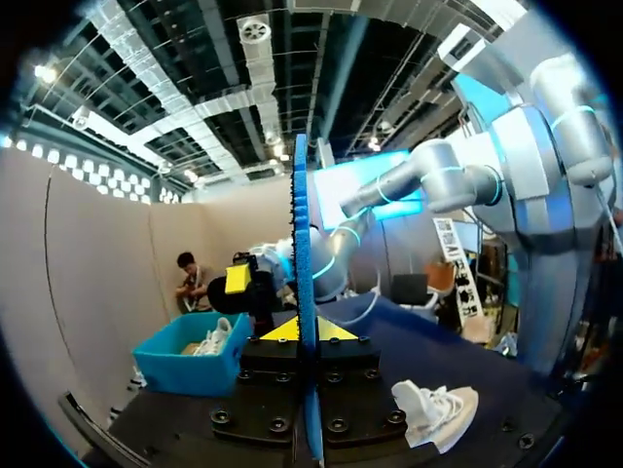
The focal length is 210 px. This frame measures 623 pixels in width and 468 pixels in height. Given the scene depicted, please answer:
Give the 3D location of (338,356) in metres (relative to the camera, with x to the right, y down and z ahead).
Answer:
(0.011, 0.046, 0.071)

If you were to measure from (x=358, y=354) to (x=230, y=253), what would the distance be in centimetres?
263.7

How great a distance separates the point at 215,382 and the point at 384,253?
2154mm

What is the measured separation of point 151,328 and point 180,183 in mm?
6301

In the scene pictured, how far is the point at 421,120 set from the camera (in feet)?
17.682

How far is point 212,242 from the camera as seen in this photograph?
2.534 metres

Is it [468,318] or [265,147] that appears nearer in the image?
[468,318]

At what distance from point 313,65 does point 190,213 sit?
4.295 m

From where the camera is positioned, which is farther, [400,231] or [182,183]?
[182,183]

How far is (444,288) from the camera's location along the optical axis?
156.5cm

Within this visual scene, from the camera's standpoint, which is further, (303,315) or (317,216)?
(317,216)

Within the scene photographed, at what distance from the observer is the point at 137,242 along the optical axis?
163.2cm

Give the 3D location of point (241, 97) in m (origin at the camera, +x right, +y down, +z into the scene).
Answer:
(-1.497, -3.129, 3.585)

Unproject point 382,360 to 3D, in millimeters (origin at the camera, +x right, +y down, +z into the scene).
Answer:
(202, 338, 478)

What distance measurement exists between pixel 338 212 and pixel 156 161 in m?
6.267

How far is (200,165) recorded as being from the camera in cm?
613.3

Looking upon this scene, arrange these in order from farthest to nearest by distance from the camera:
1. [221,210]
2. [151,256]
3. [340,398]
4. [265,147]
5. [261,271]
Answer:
[265,147] → [221,210] → [151,256] → [261,271] → [340,398]

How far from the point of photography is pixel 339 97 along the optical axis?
170.27 inches

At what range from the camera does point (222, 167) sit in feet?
19.977

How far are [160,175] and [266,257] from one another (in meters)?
7.562

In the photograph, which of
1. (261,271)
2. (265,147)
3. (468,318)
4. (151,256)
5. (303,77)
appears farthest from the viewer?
(265,147)

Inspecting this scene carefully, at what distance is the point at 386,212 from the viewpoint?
1938 mm

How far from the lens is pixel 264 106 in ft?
13.499
